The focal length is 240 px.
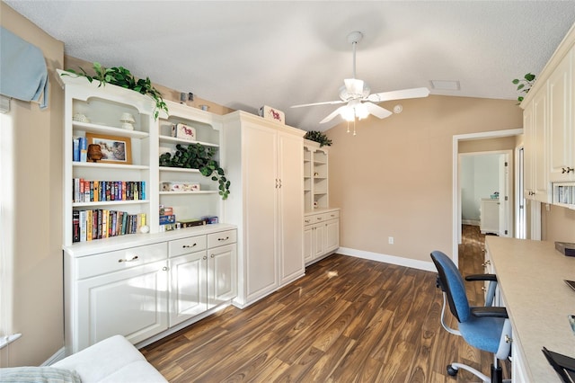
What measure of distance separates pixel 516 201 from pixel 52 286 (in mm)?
6380

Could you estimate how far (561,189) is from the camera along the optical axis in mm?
1582

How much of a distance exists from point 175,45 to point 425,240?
4.15 metres

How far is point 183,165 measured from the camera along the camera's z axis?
257cm

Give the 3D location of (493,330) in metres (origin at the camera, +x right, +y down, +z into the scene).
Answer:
(1.21, 0.81, 1.40)

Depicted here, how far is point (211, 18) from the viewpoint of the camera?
72.9 inches

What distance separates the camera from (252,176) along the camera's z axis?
2.76m

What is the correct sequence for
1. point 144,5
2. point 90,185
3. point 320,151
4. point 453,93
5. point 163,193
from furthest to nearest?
1. point 320,151
2. point 453,93
3. point 163,193
4. point 90,185
5. point 144,5

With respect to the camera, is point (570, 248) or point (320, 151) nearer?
point (570, 248)

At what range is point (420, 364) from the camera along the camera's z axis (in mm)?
1809

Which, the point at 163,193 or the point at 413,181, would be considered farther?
the point at 413,181

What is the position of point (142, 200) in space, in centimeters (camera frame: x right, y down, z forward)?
(-136, 8, 225)

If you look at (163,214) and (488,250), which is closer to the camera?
(488,250)

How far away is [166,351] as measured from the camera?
197cm

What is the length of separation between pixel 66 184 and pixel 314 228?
10.2 ft

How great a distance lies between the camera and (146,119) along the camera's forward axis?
2.28 meters

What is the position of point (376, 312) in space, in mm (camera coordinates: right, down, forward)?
(954, 1290, 2551)

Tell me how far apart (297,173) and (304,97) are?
1.11 metres

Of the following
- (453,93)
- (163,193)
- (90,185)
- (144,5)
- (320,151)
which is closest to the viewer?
(144,5)

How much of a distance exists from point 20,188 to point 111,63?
4.18 ft

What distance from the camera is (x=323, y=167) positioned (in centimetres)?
472

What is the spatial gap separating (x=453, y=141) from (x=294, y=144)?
7.78 feet

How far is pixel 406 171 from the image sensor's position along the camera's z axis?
3941 mm
